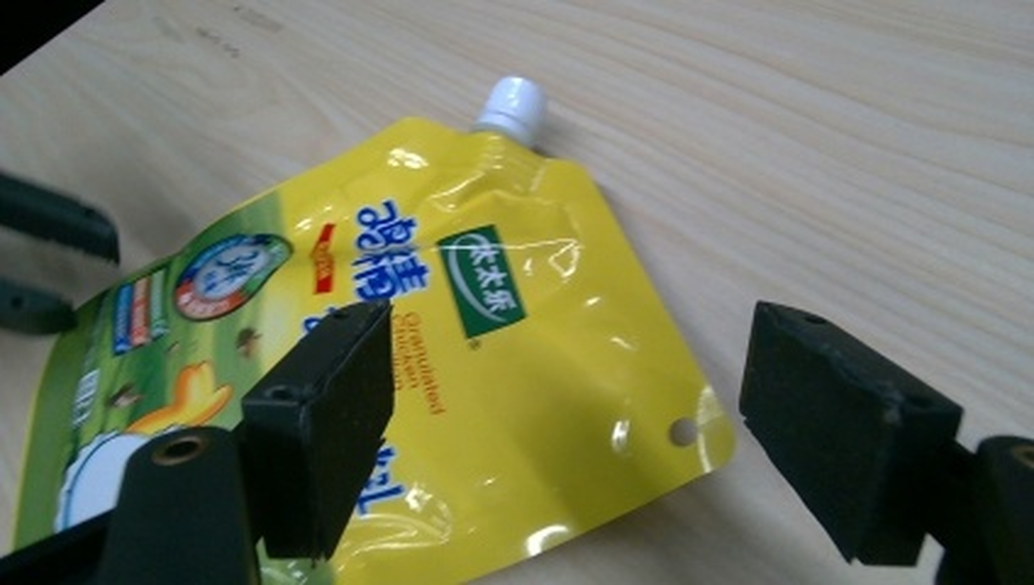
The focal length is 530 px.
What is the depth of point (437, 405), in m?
0.146
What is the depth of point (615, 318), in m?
0.152
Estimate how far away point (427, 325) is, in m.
0.154
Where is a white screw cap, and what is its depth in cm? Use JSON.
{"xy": [510, 115], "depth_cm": 18.9}
